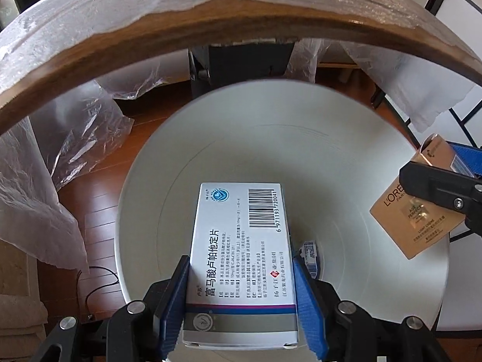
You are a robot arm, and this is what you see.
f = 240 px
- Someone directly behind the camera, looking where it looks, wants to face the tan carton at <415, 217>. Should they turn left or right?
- right
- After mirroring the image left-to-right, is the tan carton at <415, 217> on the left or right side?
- left
